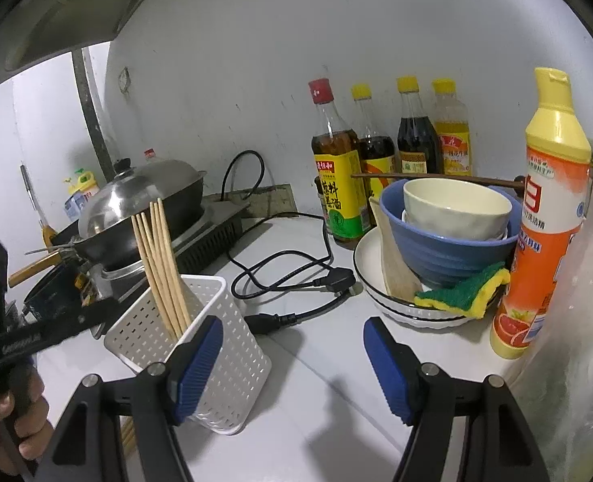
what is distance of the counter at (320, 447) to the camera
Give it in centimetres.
The counter at (320, 447) sits about 14.8cm away.
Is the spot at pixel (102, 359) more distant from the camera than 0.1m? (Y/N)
Y
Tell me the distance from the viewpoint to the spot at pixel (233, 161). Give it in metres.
Around 0.586m.
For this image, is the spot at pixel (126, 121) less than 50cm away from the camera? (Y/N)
N
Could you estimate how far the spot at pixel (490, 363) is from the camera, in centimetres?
15.8cm from the camera.
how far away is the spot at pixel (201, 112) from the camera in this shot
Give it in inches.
Approximately 21.9in.
